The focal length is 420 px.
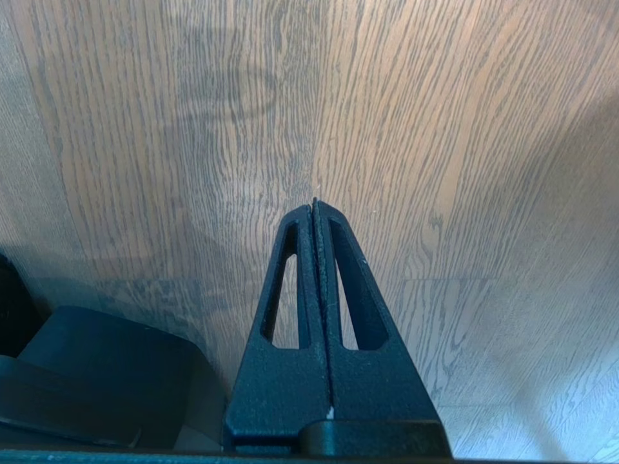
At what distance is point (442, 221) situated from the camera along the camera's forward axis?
48.0cm

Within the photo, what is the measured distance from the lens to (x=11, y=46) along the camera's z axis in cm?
32.1

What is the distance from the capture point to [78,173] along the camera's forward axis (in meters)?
0.394

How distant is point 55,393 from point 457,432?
2.312 ft

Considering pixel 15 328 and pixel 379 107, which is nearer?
pixel 379 107

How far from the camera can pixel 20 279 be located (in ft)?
1.519

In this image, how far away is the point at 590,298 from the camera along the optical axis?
58.6 centimetres

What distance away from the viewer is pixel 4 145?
370mm

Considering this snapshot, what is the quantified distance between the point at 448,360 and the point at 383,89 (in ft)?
1.448

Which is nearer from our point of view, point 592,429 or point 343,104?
point 343,104

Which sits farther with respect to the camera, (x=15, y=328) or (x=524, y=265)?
(x=524, y=265)

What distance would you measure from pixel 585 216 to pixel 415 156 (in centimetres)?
23.0

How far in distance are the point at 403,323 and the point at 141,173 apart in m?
0.392

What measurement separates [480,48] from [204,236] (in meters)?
0.327

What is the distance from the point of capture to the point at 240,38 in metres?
0.342

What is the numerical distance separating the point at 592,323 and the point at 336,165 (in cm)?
47.0

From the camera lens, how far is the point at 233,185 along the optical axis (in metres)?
0.423

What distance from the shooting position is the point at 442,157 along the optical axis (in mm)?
431

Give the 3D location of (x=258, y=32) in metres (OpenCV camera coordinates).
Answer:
(-0.044, -0.167, 0.341)

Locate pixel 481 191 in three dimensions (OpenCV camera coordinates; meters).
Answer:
(0.184, -0.044, 0.461)

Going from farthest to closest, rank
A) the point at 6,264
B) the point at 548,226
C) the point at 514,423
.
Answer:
the point at 514,423, the point at 548,226, the point at 6,264

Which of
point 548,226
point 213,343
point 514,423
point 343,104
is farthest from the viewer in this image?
point 514,423

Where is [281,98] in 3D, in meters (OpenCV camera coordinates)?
(-0.027, -0.123, 0.376)
